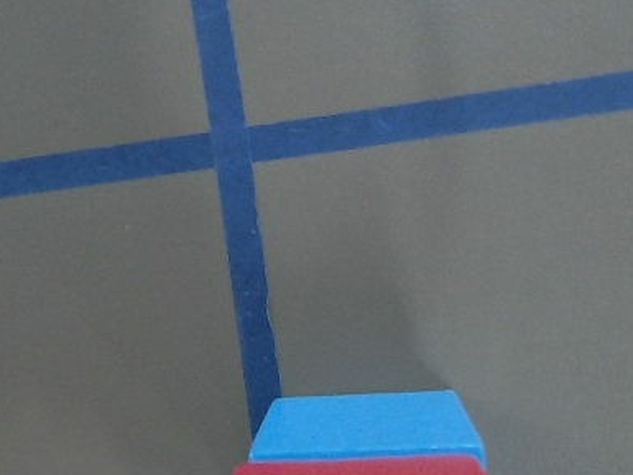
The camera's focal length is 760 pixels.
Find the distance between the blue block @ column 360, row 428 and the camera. 179 mm
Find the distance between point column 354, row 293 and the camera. 211 mm
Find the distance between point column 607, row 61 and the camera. 205 mm
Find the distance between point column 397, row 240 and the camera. 209 mm
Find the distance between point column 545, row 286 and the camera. 207 mm
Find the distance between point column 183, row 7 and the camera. 211 mm
